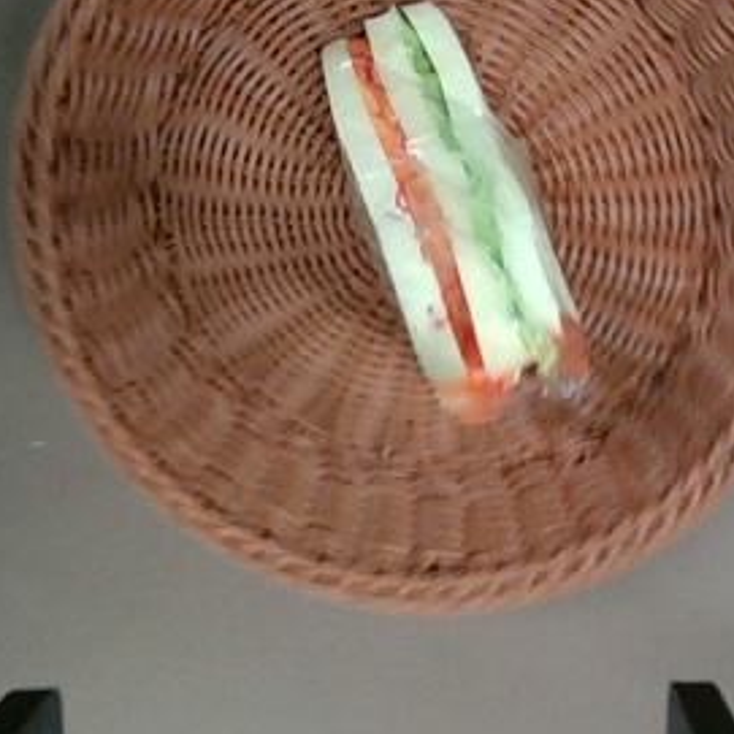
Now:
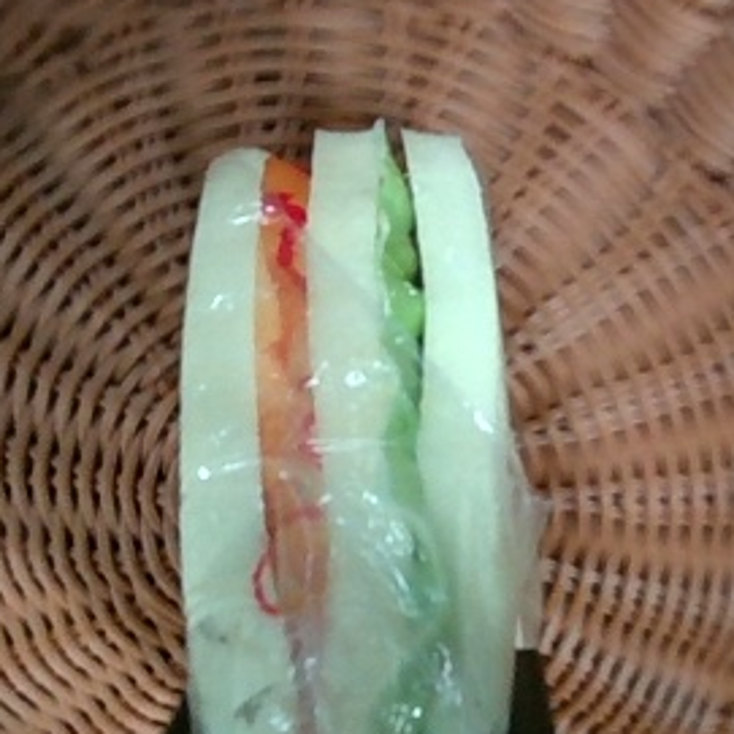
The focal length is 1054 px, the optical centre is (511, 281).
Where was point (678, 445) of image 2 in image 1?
[617, 123]
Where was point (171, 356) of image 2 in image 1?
[334, 144]
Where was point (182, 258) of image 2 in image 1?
[327, 94]
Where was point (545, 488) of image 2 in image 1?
[550, 164]
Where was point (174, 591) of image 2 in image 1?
[370, 276]
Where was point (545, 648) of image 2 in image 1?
[574, 256]
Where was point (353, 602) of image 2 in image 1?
[446, 191]
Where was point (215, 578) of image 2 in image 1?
[385, 197]
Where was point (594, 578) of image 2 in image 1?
[590, 208]
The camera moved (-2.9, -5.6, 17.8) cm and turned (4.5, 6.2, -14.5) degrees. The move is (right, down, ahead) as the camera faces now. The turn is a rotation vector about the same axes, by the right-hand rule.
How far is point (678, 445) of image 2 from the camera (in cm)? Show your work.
Same point in image 1: (617, 123)
Lens distortion: small
Corrected for the turn = (617, 123) rotated by (-4.5, -6.2, 14.5) degrees = (529, 224)
Disparity in y = 224 − 445 = -221 px
Pixels from centre = 224 − 281 = -57 px
Depth = (focal length × move down − pixels from centre × move ahead) ÷ disparity = (1054 × (-5.6) − (-57) × 17.8) ÷ (-221) = (-5902.4 − (-1014.6)) ÷ (-221) = -4887.8 ÷ (-221) = 22.1 cm
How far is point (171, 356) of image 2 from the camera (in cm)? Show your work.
Same point in image 1: (334, 144)
Lens distortion: small
Corrected for the turn = (334, 144) rotated by (-4.5, -6.2, 14.5) degrees = (248, 170)
Disparity in y = 170 − 356 = -186 px
Pixels from centre = 170 − 281 = -111 px
Depth = (focal length × move down − pixels from centre × move ahead) ÷ disparity = (1054 × (-5.6) − (-111) × 17.8) ÷ (-186) = (-5902.4 − (-1975.8)) ÷ (-186) = -3926.6 ÷ (-186) = 21.1 cm
